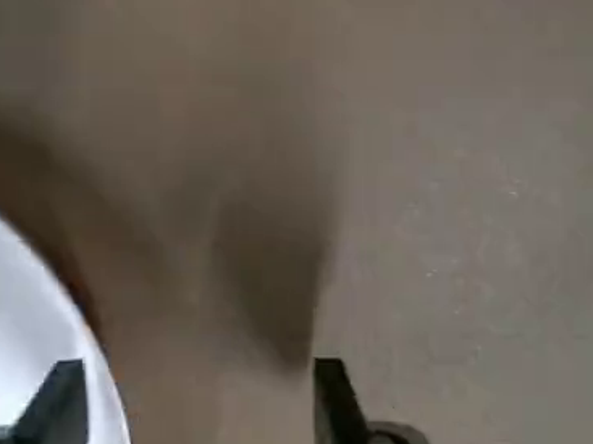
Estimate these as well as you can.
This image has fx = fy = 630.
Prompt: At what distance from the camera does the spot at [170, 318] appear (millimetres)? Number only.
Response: 162

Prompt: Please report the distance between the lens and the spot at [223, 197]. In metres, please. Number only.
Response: 0.153

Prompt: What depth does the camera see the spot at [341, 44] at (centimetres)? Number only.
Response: 14.4

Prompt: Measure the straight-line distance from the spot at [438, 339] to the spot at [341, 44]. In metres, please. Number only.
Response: 0.081

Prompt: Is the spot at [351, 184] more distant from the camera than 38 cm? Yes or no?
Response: no

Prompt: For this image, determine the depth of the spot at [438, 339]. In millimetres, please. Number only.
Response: 170

